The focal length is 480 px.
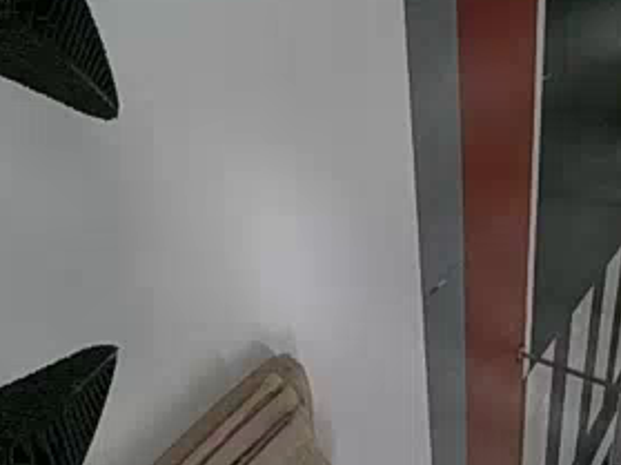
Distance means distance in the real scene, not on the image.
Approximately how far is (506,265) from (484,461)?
1426 mm

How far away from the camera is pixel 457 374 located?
8.756 ft

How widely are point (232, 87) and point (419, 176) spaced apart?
69.23 inches

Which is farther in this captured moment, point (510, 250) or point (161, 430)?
point (510, 250)

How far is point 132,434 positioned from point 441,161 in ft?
6.465

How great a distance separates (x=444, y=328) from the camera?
2441mm

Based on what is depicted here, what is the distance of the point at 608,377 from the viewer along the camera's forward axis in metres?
6.083

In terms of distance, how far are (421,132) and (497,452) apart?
8.707 ft

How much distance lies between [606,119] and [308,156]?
4.327m

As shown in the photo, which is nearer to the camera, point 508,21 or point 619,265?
point 508,21

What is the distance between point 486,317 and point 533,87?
4.371 ft

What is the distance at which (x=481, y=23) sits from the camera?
2.151 m

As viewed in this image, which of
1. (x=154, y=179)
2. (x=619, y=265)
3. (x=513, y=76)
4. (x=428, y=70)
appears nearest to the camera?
(x=154, y=179)

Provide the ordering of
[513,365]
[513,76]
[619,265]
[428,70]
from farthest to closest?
[619,265], [513,365], [513,76], [428,70]

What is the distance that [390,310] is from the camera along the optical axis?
52.9cm

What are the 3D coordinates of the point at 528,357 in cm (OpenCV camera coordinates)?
(151.1, 86.5, 334.8)

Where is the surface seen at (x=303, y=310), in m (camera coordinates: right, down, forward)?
(-0.006, 0.070, 0.435)

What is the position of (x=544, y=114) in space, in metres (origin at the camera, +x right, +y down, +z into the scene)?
(1.398, -0.708, 2.887)

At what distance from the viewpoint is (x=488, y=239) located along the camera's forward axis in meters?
2.640

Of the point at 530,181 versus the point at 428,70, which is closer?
the point at 428,70

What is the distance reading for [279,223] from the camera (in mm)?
394

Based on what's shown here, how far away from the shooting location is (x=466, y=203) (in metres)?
2.372

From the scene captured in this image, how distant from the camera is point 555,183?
327.4 centimetres
